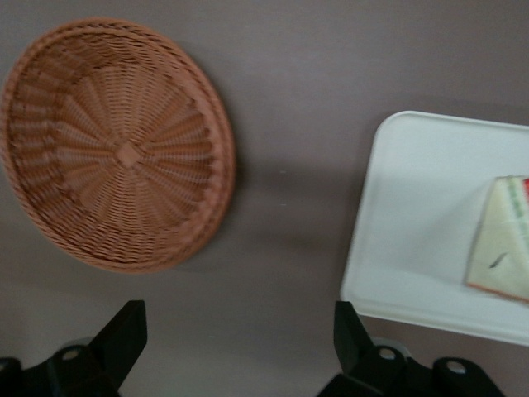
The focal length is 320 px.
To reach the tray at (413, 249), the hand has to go right.
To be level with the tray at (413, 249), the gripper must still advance 23.5 cm.
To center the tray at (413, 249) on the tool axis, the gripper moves 19.9 cm right and 4.6 cm down.
